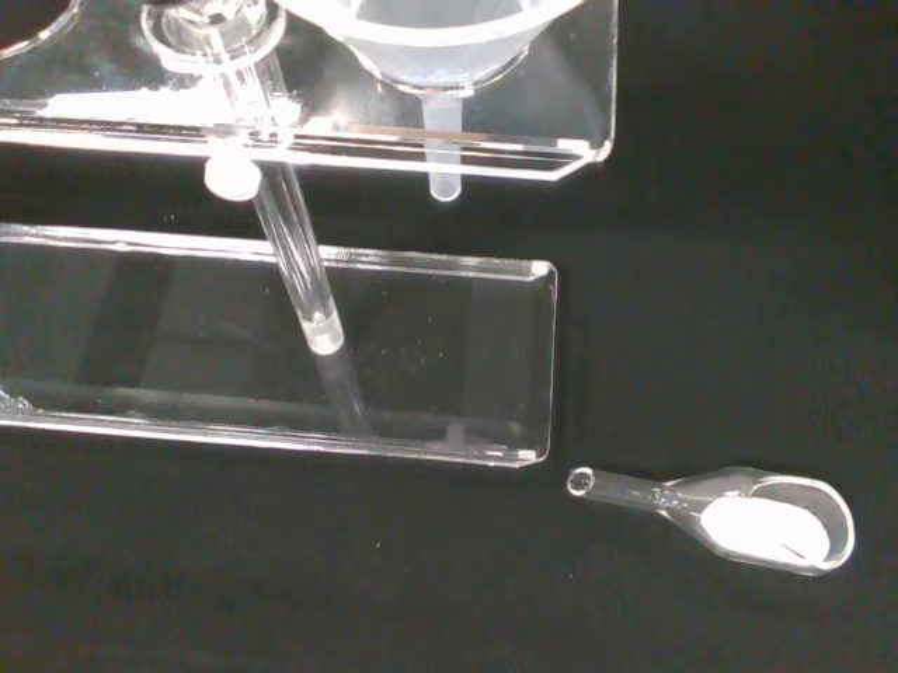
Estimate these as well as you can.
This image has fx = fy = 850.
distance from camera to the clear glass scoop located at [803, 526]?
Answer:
around 33.1 cm
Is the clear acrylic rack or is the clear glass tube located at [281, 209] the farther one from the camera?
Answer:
the clear acrylic rack
